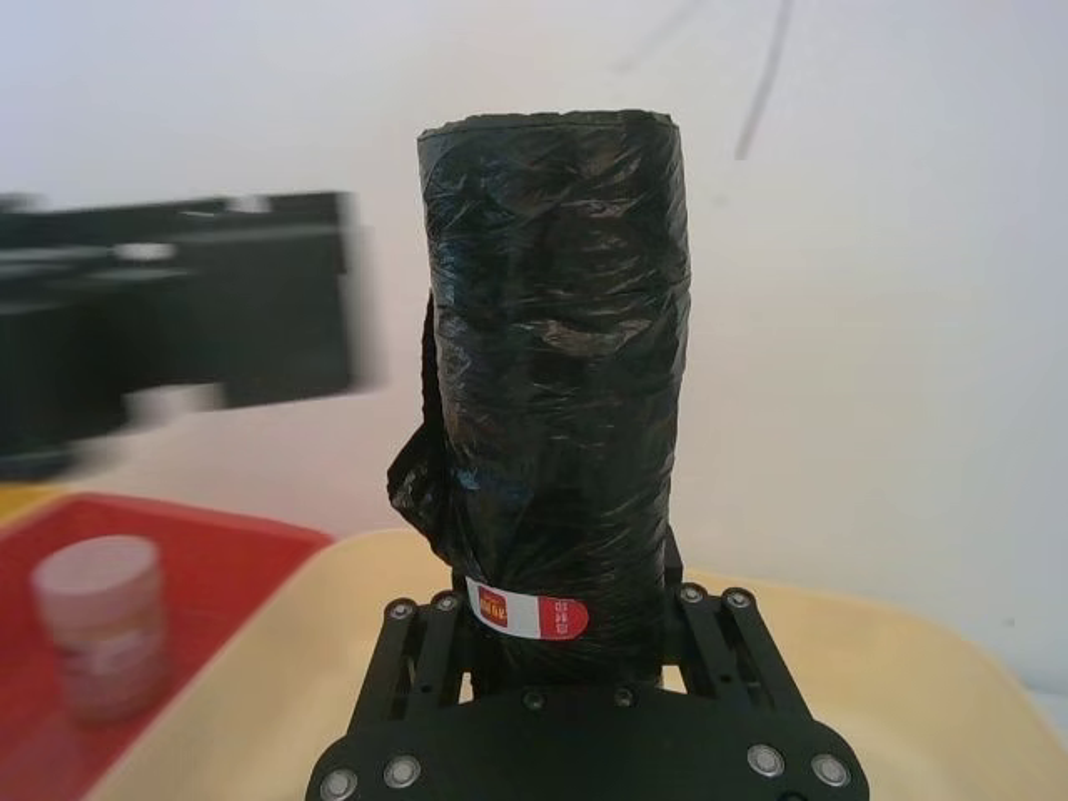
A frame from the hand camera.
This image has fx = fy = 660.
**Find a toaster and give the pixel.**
Toaster not visible.

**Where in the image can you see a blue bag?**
Blue bag not found.

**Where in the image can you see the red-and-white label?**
(526, 614)

